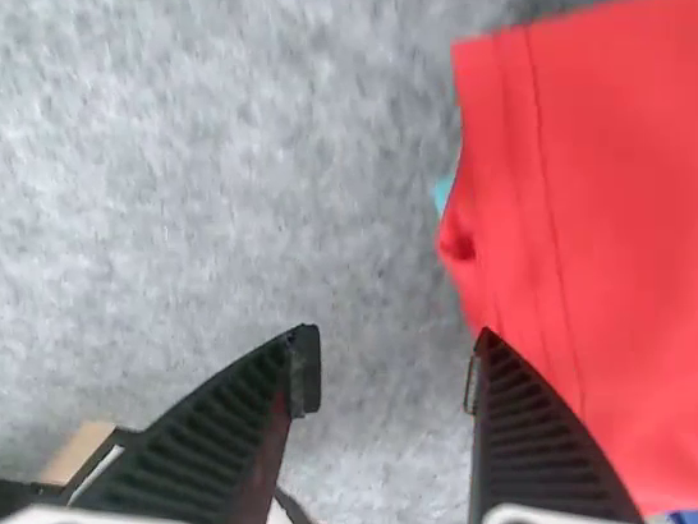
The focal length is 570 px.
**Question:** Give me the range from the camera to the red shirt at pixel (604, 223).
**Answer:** 13 cm

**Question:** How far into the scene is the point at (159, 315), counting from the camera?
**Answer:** 22 cm

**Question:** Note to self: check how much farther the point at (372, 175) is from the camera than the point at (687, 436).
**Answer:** 4 cm

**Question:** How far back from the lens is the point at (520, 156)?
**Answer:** 13 cm

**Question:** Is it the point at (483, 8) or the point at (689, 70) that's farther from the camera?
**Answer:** The point at (483, 8)

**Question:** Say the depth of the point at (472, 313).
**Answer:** 16 cm

